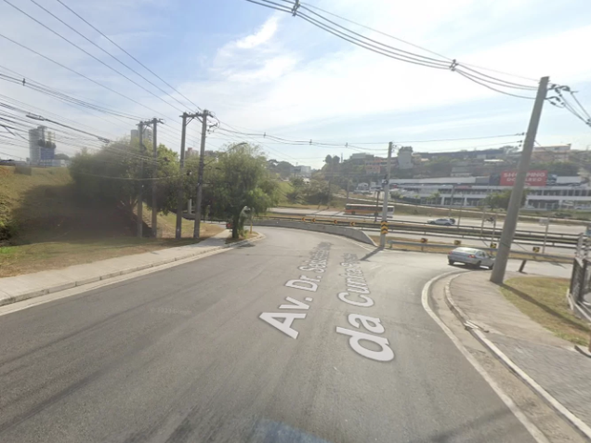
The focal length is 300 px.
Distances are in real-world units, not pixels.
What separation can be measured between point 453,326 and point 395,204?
73.3 meters

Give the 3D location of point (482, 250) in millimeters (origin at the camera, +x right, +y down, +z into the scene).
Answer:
(13837, 2134, 22280)

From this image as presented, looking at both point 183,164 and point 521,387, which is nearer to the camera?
point 521,387

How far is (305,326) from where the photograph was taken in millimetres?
6017

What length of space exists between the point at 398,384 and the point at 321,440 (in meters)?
1.68

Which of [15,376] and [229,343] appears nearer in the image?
[15,376]

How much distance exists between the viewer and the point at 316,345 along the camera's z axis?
17.0 feet

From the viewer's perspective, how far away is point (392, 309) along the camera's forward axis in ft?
25.5

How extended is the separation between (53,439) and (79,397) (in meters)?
0.67

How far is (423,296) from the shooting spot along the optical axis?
31.9 ft

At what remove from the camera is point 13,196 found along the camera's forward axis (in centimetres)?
2291

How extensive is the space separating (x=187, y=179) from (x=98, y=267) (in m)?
16.8

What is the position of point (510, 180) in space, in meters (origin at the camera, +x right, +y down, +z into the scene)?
(11.57, -2.19, 16.20)

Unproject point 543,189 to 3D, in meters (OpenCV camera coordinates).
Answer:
(41.18, -5.24, 50.02)

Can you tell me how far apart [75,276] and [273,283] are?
571cm

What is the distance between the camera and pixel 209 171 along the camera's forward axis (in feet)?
85.1

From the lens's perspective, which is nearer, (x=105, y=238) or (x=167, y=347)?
(x=167, y=347)

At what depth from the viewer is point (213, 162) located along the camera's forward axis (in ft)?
85.0

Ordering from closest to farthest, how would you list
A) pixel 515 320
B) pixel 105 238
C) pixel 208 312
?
1. pixel 208 312
2. pixel 515 320
3. pixel 105 238

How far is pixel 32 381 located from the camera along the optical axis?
3672 mm

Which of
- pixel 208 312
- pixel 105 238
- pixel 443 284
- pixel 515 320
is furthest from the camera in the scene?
pixel 105 238

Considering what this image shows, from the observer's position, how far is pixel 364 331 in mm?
6041

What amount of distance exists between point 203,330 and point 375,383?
3117 mm
